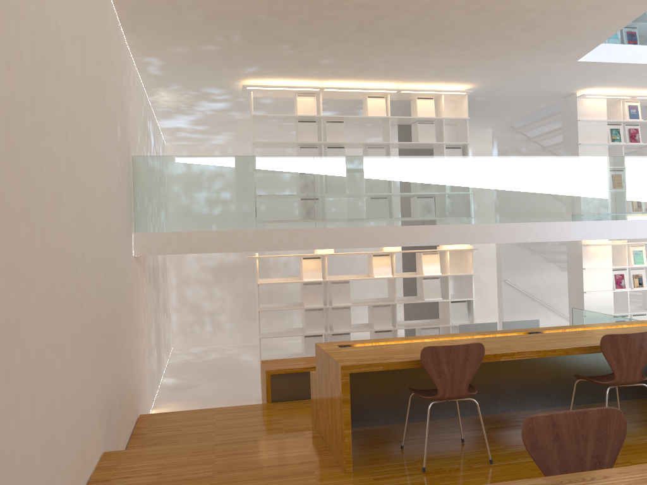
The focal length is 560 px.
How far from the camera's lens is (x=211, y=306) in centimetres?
1080

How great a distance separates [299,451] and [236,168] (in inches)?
124

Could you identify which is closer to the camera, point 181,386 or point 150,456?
point 150,456

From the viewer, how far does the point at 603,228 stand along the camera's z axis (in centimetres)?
648

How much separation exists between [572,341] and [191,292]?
8.22 metres

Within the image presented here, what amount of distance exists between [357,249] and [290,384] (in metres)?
5.88

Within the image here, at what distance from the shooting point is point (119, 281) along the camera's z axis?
4.50 meters

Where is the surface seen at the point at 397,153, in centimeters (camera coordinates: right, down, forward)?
(153, -184, 1161)

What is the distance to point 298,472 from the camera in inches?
125

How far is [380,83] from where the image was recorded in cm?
706

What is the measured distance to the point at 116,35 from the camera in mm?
4787

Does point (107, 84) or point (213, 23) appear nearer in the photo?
point (107, 84)

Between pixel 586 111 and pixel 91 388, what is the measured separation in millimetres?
7266

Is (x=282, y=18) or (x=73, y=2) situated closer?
(x=73, y=2)

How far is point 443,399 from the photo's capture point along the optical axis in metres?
3.20

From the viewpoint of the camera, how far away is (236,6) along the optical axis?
484 cm

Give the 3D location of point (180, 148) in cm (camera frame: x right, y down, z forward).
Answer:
(-274, -180, 1072)

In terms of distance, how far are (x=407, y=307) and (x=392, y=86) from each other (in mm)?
3837

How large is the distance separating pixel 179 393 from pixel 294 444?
4082mm

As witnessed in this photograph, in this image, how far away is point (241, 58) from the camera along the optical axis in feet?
19.6

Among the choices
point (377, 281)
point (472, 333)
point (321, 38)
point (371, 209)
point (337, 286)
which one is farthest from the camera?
point (377, 281)

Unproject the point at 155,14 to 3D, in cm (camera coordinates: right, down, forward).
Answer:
(-146, -199, 487)

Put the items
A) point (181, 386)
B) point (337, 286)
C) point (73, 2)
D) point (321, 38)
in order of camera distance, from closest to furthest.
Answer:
point (73, 2) → point (321, 38) → point (337, 286) → point (181, 386)
